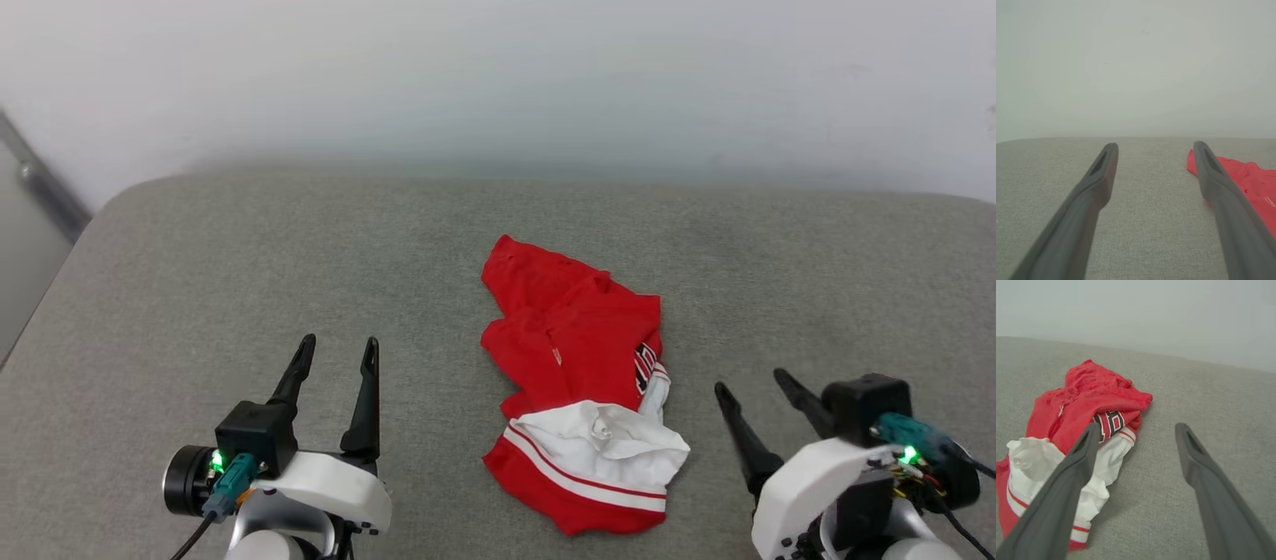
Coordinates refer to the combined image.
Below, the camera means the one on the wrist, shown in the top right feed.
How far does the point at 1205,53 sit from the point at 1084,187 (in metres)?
0.594

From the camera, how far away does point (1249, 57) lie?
541mm

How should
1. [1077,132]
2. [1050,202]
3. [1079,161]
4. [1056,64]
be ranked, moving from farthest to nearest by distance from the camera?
[1077,132] > [1056,64] > [1079,161] > [1050,202]

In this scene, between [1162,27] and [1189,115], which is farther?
[1189,115]

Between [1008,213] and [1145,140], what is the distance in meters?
0.296

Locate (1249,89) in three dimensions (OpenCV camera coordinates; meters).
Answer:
(0.380, -0.169, 0.588)

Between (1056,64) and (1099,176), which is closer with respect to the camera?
(1099,176)

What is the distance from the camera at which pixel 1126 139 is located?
0.493 meters

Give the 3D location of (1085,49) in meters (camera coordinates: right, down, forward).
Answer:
(-0.146, -0.265, 0.570)

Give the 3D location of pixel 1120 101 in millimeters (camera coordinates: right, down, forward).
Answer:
(-51, -128, 636)

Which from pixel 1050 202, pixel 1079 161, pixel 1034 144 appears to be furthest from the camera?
pixel 1034 144

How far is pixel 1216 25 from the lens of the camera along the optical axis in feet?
1.673

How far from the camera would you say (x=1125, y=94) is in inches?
24.58

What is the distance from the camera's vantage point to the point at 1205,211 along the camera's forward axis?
27.3 centimetres

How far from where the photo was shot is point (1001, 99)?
664mm

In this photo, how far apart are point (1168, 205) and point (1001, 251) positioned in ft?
0.716

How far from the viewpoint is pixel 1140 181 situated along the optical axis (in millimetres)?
339

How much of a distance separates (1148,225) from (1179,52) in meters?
0.494

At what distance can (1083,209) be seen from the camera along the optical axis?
0.070 meters

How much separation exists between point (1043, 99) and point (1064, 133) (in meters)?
0.128

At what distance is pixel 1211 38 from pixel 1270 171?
0.421 meters

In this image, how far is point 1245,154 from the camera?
403mm

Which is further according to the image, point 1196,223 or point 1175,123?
point 1175,123
